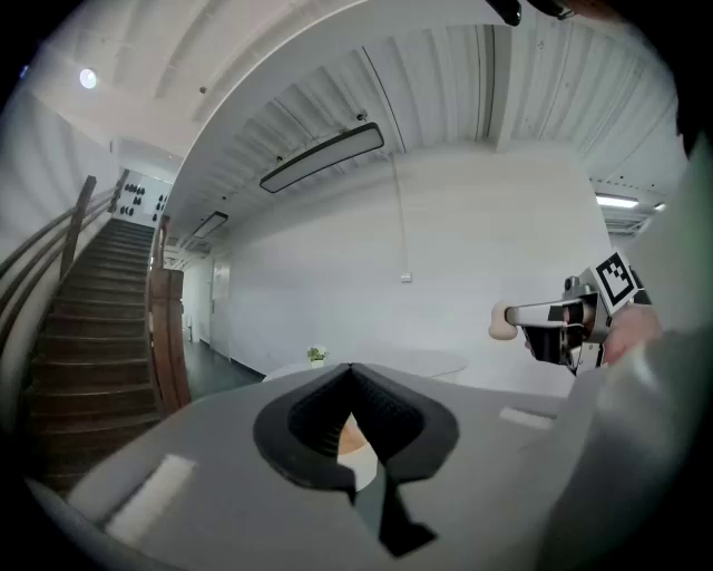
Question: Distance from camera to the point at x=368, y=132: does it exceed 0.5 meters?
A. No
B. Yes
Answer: B

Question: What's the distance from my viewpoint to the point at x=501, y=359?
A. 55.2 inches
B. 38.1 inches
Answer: B

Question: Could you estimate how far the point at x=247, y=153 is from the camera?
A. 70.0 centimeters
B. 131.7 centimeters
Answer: B

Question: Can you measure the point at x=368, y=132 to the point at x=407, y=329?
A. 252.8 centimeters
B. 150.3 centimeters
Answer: B

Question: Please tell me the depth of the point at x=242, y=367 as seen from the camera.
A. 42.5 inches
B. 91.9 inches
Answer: B

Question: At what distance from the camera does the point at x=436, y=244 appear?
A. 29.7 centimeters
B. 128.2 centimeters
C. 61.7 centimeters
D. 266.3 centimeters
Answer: B

